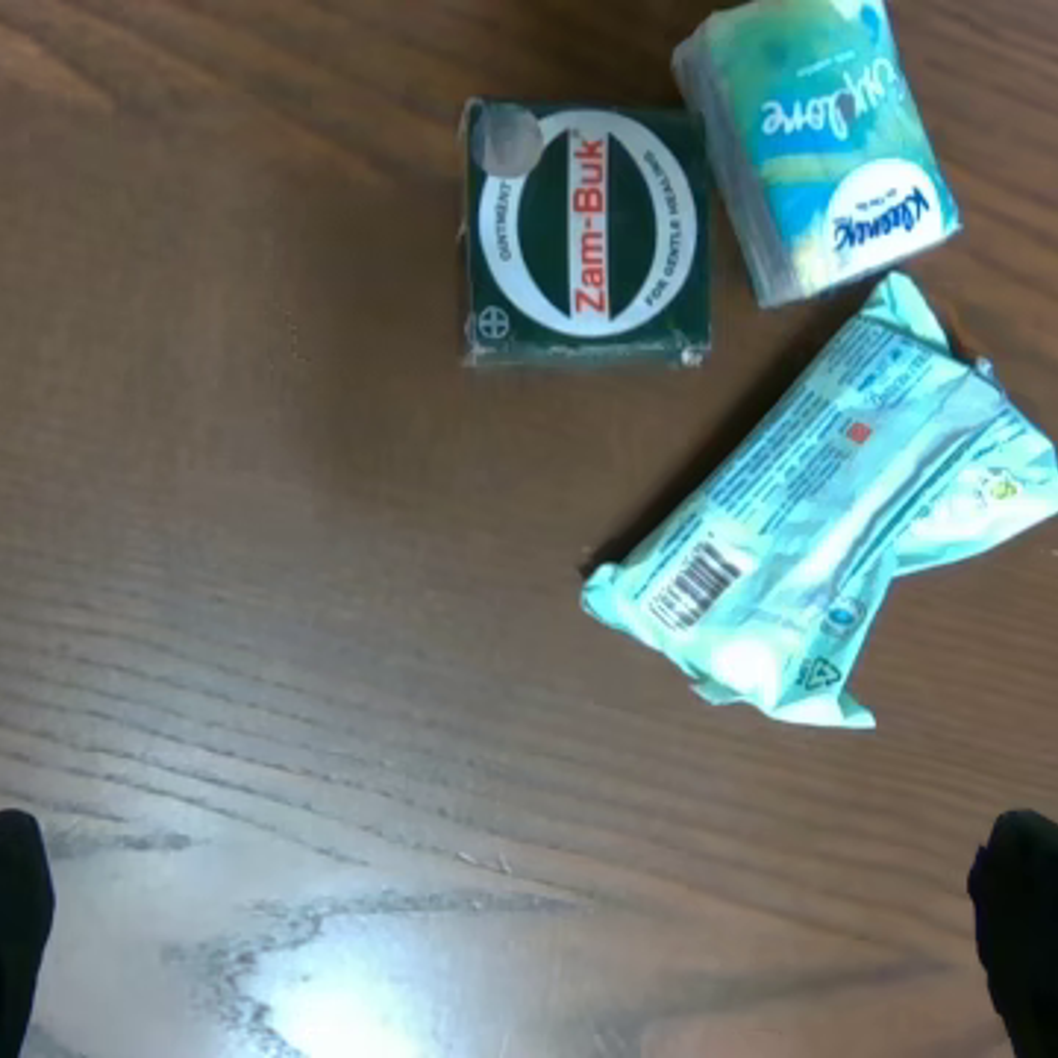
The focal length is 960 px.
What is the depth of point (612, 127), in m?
0.237
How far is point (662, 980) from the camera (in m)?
0.273
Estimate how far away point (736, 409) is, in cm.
27.0
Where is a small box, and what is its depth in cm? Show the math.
Pixel: (589, 174)
Edge pixels: (586, 107), (586, 365)
Size in the image = 365 - 107 = 258 px
Physical size ≈ 6.4 cm
Depth = focal length * physical size / size in the image = 960 * 6.4 / 258 = 23.8 cm
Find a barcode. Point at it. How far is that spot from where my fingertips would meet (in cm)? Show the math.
Where the fingertips would meet: at (499, 869), depth ≈ 9.5 cm
Barcode: at (712, 574), depth ≈ 24.4 cm
Ahead = object depth - fingertip depth = 24.4 - 9.5 = 14.9 cm
Right of the fingertips ≈ 5.3 cm
Down from the fingertips ≈ -2.3 cm
Total distance = sqrt(ahead^2 + right^2 + down^2) = sqrt(14.9^2 + 5.3^2 + (-2.3)^2) = 16.0 cm
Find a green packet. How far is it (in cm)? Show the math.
Pixel: (894, 468)
Edge pixels: (696, 686), (995, 382)
Size in the image = sqrt((995 - 696)^2 + (686 - 382)^2) = 426 px
Physical size ≈ 10.8 cm
Depth = focal length * physical size / size in the image = 960 * 10.8 / 426 = 24.3 cm
